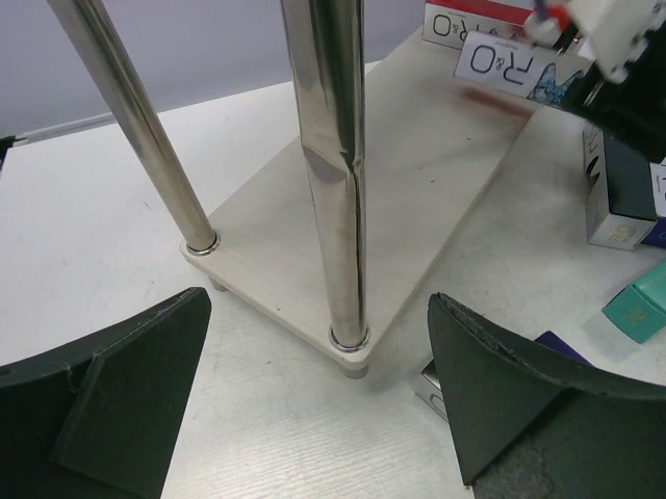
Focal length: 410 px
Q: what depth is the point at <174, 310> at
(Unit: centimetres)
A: The depth is 12cm.
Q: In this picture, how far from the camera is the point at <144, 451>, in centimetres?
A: I'd estimate 10cm.
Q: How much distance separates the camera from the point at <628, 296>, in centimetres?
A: Estimated at 33cm.
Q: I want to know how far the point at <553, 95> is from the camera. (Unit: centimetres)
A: The camera is 38cm from the point at <553, 95>.
